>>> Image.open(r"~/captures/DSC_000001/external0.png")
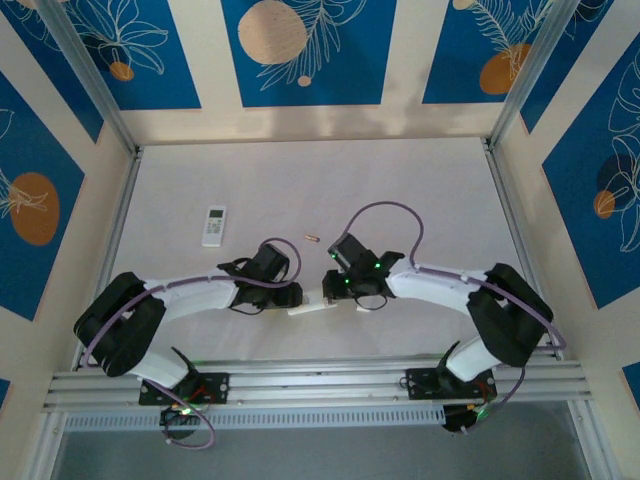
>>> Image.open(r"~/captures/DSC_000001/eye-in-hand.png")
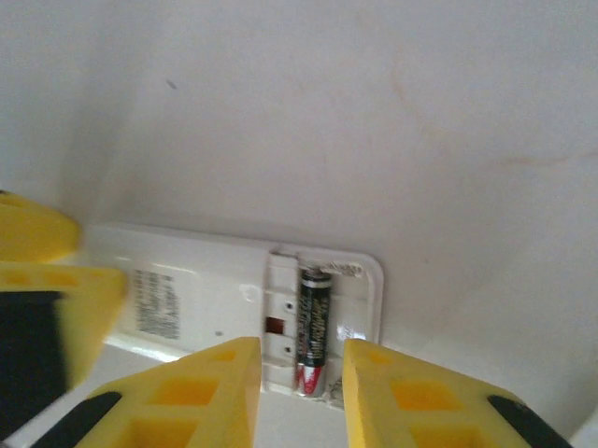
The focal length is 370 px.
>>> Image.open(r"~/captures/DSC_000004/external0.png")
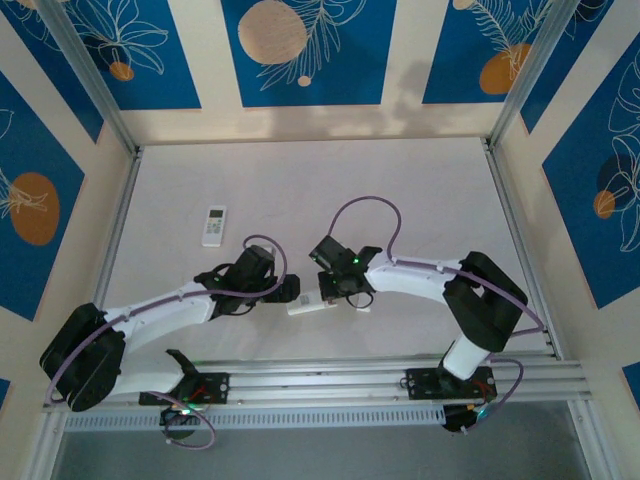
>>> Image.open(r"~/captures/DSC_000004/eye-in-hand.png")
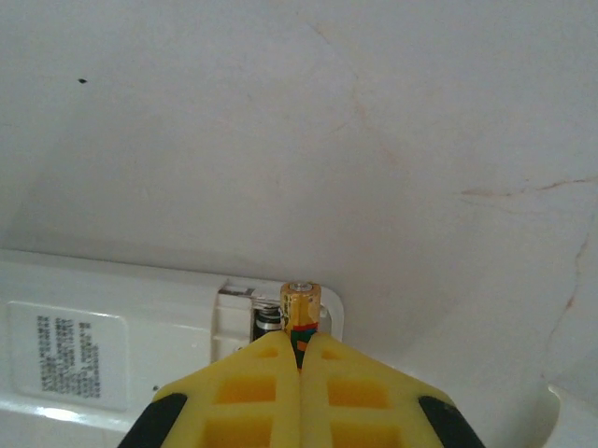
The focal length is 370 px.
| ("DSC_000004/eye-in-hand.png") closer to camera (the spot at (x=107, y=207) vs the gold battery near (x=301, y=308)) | the gold battery near (x=301, y=308) |
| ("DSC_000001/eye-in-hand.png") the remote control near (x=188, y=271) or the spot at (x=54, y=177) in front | the remote control near (x=188, y=271) |
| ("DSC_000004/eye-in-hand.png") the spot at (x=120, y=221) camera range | 122 mm |
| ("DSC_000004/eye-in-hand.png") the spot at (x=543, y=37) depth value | 96 mm |
